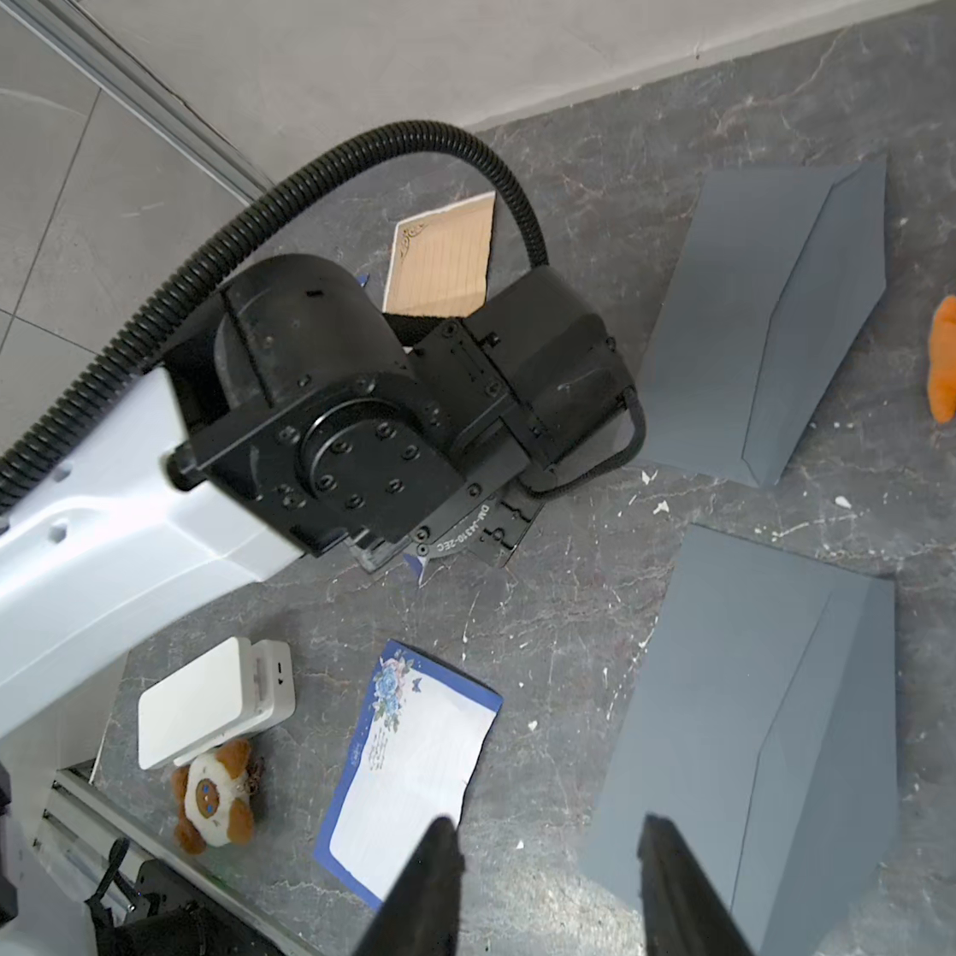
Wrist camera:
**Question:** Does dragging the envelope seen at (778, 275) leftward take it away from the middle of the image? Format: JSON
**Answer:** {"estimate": "no"}

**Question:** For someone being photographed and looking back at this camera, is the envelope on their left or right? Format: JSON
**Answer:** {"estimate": "left"}

